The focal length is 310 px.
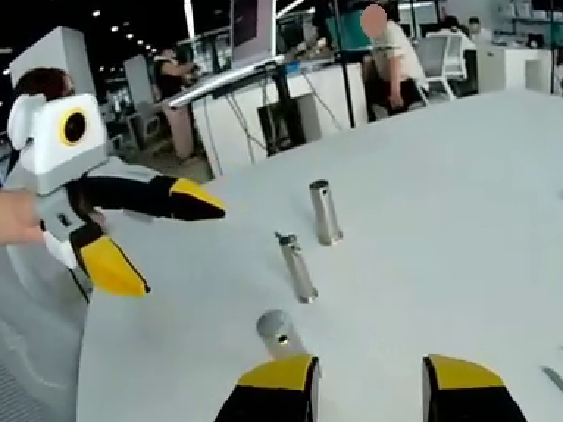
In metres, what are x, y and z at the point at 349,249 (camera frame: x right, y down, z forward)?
(0.066, 0.037, 0.298)

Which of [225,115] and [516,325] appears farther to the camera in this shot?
[225,115]

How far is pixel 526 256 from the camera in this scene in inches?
8.25

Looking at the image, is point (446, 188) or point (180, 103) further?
point (180, 103)

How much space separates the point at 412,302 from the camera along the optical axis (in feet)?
0.717

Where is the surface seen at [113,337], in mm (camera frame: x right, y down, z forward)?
(-186, 128, 278)

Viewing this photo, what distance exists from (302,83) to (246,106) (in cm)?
41.9

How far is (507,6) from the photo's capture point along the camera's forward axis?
3.424m

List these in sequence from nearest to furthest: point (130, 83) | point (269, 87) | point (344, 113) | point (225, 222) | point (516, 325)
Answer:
point (516, 325), point (225, 222), point (269, 87), point (344, 113), point (130, 83)

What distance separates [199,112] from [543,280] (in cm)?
194.4

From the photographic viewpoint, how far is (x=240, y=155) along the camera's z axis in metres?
2.006

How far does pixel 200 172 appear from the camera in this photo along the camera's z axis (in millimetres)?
3186

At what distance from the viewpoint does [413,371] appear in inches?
6.66

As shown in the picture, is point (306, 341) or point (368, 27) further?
point (368, 27)

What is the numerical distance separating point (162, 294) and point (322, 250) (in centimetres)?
18.3

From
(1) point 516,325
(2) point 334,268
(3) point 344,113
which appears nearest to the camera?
(1) point 516,325

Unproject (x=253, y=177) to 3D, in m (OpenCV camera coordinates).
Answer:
(-0.049, -0.057, 0.532)

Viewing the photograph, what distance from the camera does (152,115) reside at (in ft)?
14.202

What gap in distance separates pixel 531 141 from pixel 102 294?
69.6 cm

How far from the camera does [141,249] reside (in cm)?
42.3

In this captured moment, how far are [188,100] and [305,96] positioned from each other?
1.683 metres

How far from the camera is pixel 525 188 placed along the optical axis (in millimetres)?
291

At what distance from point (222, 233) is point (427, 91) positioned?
7.360 ft
